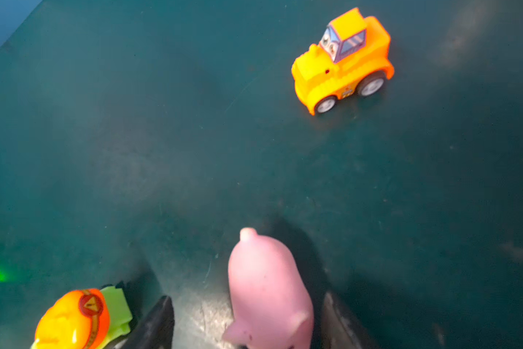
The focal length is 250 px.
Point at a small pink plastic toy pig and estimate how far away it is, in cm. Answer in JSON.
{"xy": [272, 325], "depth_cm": 8.7}
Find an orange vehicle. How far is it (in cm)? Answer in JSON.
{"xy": [342, 66], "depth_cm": 11.5}
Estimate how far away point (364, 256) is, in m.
0.108
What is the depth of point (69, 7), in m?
0.302
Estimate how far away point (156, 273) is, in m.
0.142
